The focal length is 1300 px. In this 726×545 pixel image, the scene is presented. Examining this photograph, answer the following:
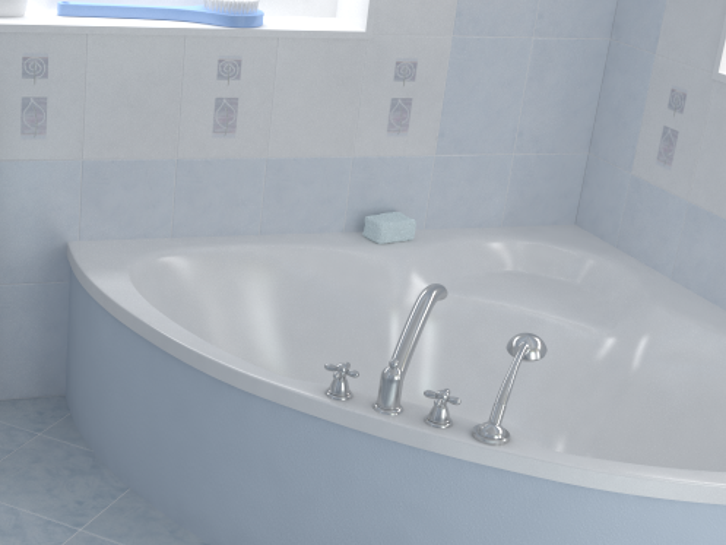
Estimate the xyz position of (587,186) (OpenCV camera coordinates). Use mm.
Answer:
(654, -251, 3918)

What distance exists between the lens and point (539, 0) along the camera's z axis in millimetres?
3661

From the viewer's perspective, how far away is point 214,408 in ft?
9.11

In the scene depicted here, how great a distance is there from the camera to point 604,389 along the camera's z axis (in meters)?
3.37

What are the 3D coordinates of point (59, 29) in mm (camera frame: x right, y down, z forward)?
(-739, -592, 3117)

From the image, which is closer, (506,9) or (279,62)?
(279,62)

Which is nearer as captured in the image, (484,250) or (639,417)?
(639,417)

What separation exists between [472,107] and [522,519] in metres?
1.48

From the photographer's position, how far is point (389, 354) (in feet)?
11.5

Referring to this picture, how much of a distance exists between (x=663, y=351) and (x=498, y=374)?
45cm

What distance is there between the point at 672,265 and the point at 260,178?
3.69 feet

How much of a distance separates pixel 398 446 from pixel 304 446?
210 mm

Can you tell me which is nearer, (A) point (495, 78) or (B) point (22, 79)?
(B) point (22, 79)

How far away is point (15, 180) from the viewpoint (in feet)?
10.5

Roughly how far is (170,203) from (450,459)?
4.01 ft

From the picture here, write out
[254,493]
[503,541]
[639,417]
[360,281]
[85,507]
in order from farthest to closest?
1. [360,281]
2. [639,417]
3. [85,507]
4. [254,493]
5. [503,541]

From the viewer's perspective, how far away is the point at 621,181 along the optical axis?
3773mm

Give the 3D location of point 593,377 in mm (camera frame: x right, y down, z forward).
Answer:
(586, 271, 3400)

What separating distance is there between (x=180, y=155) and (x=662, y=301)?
1.30m

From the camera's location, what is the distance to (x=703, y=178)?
3.47 m

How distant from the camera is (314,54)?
3432mm

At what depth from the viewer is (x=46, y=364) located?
342 cm

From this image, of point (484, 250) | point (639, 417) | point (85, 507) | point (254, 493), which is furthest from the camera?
point (484, 250)
